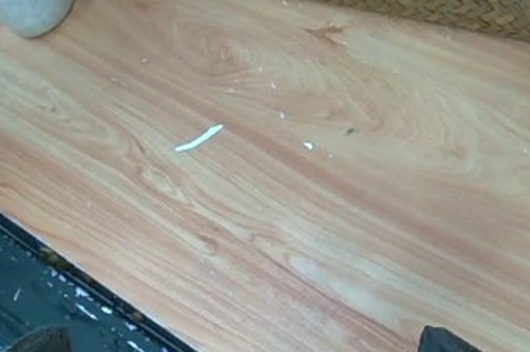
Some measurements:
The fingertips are 8.7 inches off the table.
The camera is 14.1 inches above the table.
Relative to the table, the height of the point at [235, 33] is 0.0 inches.
